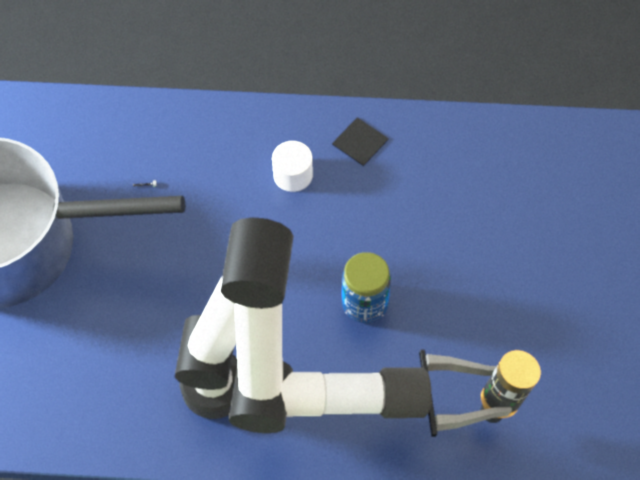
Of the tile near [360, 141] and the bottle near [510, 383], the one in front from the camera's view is the bottle.
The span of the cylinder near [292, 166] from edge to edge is 5 centimeters.
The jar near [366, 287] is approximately 6 centimeters in width.
